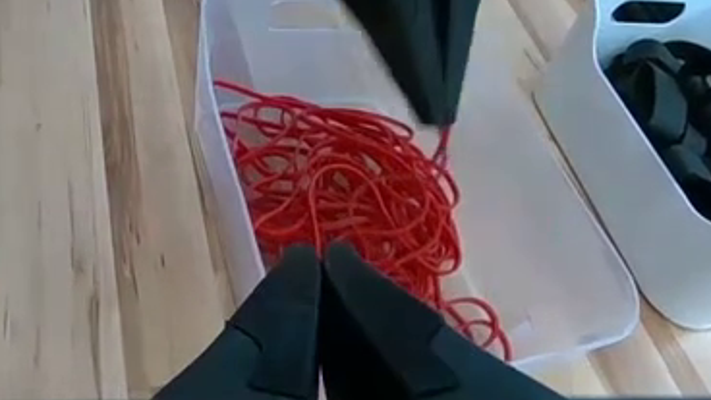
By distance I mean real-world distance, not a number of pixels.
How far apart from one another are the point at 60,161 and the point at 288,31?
0.135 meters

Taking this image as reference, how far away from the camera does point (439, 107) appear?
9.06 inches

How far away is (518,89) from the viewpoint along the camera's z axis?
1.435 ft

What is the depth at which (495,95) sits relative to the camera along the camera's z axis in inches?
16.73

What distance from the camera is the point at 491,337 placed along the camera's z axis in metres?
0.311

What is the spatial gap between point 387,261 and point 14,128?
191 mm

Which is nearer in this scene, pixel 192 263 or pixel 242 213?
pixel 242 213

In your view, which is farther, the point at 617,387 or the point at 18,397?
the point at 617,387

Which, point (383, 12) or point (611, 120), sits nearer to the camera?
point (383, 12)

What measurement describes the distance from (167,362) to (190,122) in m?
0.131

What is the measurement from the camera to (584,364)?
332 mm

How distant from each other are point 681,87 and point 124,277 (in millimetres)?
331

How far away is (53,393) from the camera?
0.765 ft

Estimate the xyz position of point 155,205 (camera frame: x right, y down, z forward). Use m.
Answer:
(-0.096, 0.003, 0.293)

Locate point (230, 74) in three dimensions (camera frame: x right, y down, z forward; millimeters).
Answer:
(-72, -72, 350)

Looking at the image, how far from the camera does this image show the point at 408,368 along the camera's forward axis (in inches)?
2.59

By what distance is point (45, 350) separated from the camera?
0.240 metres

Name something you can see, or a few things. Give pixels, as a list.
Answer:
- clear basket [563, 279]
